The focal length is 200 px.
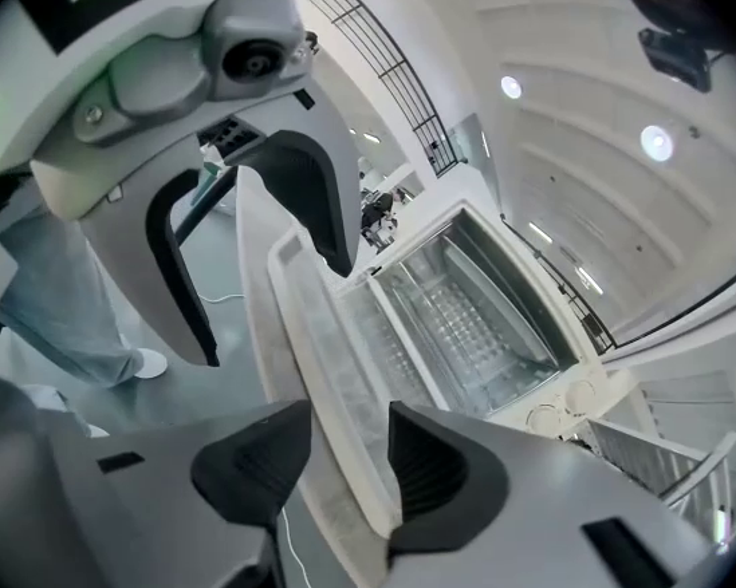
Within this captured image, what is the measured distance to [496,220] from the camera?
11.87 inches

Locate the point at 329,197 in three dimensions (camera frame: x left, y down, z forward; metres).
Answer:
(0.021, -0.054, 0.106)

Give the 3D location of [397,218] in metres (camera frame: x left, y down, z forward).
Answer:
(-0.814, -2.049, 5.348)

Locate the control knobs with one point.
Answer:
(569, 406)

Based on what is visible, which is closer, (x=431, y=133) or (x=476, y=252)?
(x=476, y=252)

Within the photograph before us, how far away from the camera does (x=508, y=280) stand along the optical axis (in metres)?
0.32

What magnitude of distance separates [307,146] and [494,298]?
1.149 feet

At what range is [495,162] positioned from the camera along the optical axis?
5188 millimetres

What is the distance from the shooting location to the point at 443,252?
41.5cm

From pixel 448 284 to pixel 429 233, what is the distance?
0.24 meters

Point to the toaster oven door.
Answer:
(329, 344)

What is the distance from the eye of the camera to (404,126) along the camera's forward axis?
414.4cm

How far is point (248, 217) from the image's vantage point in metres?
0.21

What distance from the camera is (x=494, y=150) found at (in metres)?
4.92

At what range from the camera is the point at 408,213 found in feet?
17.08

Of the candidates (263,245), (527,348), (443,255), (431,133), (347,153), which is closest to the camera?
(347,153)

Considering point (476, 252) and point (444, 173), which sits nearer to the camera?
point (476, 252)

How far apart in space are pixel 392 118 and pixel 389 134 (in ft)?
1.38

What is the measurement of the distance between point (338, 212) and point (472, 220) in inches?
12.07
